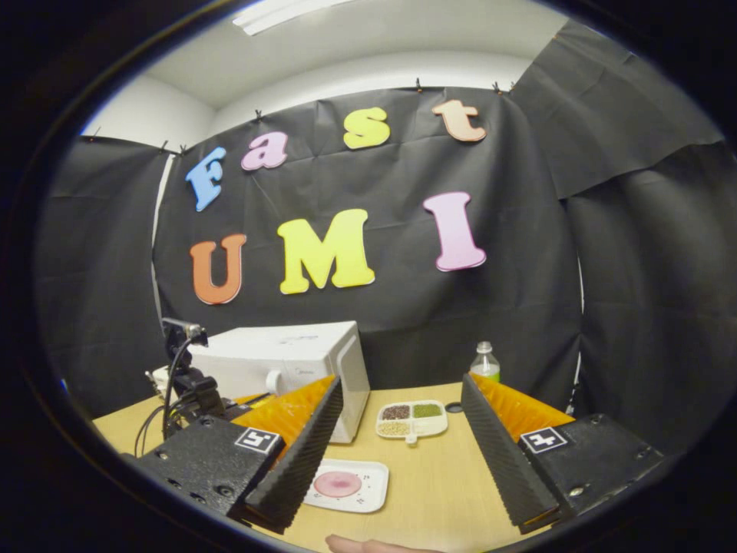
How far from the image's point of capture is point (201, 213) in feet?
2.84

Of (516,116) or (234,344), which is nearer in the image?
(234,344)

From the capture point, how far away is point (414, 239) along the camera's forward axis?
0.76 meters

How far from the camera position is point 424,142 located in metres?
0.79

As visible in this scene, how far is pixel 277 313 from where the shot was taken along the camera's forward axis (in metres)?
0.84

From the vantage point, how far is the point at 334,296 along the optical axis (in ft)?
2.64

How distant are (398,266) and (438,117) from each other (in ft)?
2.45

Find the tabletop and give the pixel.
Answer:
(438, 491)

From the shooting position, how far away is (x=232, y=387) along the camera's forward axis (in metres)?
0.42

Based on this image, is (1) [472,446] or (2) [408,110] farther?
(2) [408,110]

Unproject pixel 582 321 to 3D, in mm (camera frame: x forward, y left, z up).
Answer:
(583, -722, -173)

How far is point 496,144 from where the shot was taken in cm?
71.3

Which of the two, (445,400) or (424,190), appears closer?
(445,400)

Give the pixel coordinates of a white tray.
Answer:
(349, 486)

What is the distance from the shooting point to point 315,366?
0.39m

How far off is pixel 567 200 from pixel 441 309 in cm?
63.0

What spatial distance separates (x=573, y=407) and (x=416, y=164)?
4.093 ft

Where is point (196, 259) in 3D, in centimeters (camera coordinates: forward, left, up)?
(85.3, 73.8, 8.6)

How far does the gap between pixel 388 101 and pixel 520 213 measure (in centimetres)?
81.4
